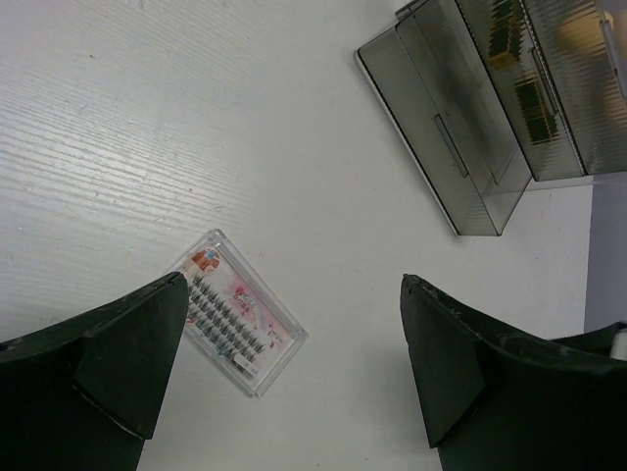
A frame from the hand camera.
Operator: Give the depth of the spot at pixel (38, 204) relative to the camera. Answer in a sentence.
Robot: By my estimate, the spot at pixel (38, 204) is 0.221 m from the camera.
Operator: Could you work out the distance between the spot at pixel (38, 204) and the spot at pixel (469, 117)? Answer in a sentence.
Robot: The vector from the spot at pixel (38, 204) to the spot at pixel (469, 117) has a length of 0.432 m.
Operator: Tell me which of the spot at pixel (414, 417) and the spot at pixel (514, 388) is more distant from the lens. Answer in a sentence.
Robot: Between the spot at pixel (514, 388) and the spot at pixel (414, 417), the one that lies farther from the camera is the spot at pixel (414, 417).
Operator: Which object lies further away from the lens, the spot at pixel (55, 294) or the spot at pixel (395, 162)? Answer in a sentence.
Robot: Between the spot at pixel (55, 294) and the spot at pixel (395, 162), the one lying at greater depth is the spot at pixel (395, 162).
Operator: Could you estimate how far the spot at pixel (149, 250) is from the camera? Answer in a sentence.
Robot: By my estimate, the spot at pixel (149, 250) is 0.255 m from the camera.
